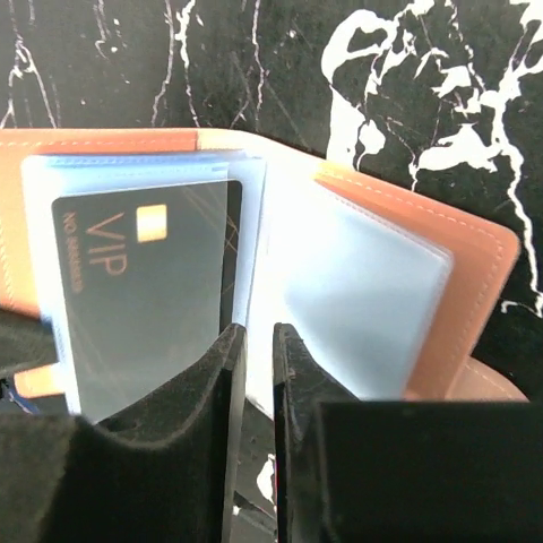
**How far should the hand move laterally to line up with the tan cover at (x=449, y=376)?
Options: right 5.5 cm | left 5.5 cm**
right 5.5 cm

